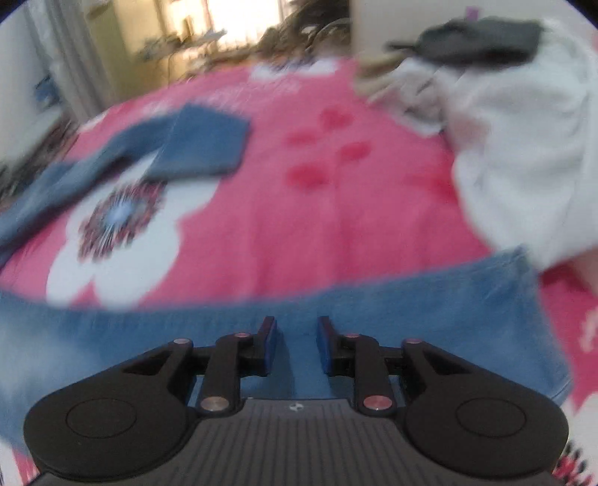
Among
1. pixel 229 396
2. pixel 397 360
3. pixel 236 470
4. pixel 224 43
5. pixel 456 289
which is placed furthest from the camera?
pixel 224 43

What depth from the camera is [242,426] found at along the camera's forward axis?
1.92 inches

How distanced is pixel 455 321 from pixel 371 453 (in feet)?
0.384

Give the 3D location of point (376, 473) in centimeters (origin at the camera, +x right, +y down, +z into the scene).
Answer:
(1.4, 3.7, 3.6)

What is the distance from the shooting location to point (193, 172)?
271 millimetres

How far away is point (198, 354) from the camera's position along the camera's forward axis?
91 millimetres

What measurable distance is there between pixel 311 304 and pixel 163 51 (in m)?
1.986

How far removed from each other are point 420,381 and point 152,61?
6.627 ft

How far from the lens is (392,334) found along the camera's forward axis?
0.136 meters

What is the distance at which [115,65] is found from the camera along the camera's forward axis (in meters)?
1.079

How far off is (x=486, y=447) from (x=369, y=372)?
1.63 inches

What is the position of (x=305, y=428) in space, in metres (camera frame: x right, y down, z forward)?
(0.001, 0.035, 0.048)

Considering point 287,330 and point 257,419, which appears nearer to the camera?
point 257,419

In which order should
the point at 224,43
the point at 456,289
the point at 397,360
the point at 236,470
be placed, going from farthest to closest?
the point at 224,43 > the point at 456,289 > the point at 397,360 > the point at 236,470

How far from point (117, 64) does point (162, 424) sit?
188.9cm

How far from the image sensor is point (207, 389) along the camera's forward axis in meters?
0.061

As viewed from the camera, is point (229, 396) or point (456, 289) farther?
point (456, 289)

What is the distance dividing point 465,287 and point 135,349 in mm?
201

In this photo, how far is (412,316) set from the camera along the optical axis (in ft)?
0.455

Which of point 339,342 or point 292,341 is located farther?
point 292,341

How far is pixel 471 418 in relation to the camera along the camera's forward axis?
45 millimetres

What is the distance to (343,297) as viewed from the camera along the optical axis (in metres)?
0.149

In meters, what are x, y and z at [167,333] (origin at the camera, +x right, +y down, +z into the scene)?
(-0.078, 0.045, 0.149)
